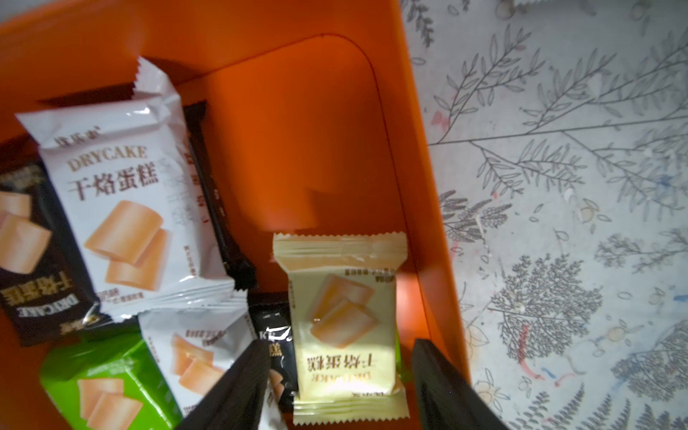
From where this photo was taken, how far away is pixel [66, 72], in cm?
7.8 centimeters.
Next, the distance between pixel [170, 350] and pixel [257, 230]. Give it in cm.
6.0 centimeters.
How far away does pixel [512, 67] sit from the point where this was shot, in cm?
10.7 centimeters.
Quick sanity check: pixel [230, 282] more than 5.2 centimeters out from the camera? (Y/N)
Y.
